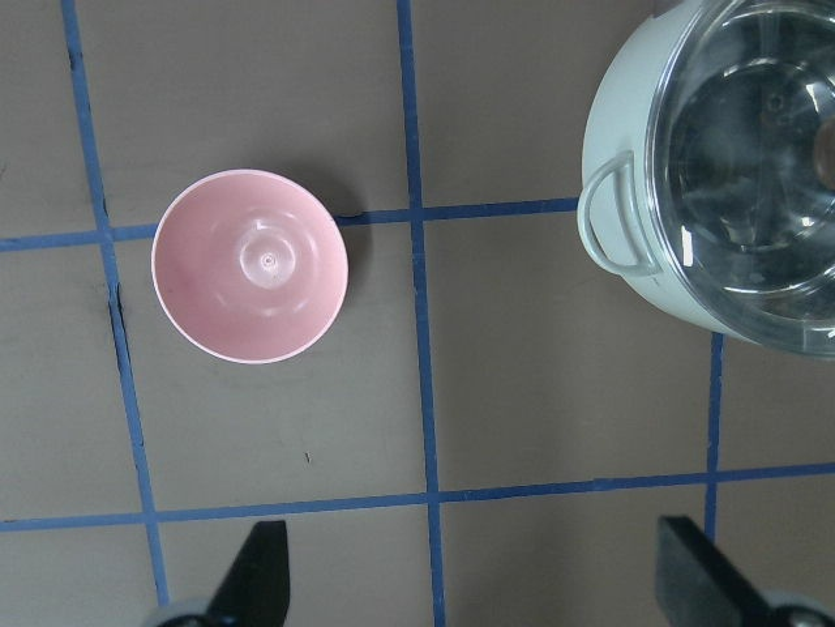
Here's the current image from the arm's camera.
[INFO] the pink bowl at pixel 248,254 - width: 13.4 cm
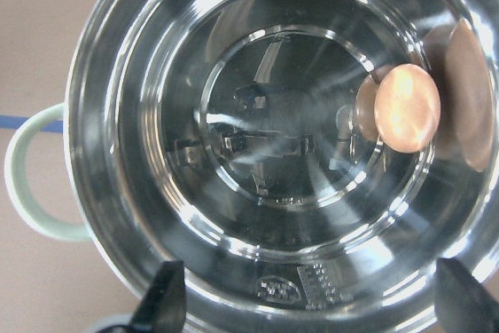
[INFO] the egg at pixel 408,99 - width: 4.1 cm
